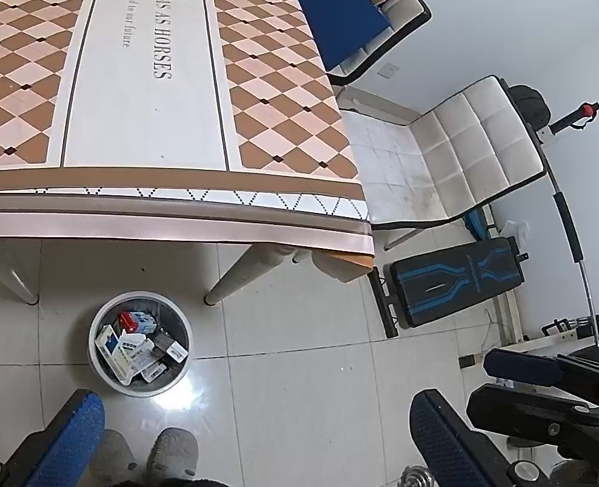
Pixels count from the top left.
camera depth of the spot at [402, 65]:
6 feet
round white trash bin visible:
yes
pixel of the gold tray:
can't see any gold tray
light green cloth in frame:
no
